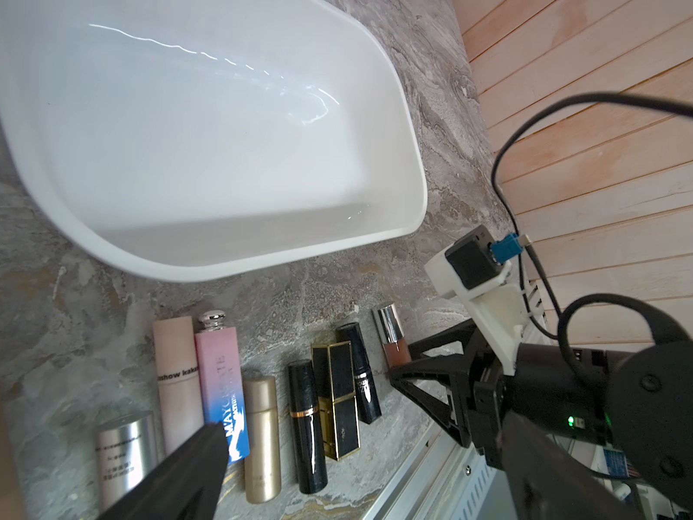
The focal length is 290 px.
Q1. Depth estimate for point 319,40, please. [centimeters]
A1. It's roughly 22.9cm from the lens.

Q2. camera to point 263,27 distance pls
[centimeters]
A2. 20.6cm or so.

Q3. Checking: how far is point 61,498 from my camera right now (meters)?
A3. About 0.131m from the camera.

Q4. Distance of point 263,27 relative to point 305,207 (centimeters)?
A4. Looks like 11.7cm.

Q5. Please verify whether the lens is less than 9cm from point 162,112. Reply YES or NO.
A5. NO.

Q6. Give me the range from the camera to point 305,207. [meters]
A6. Roughly 0.244m from the viewpoint.

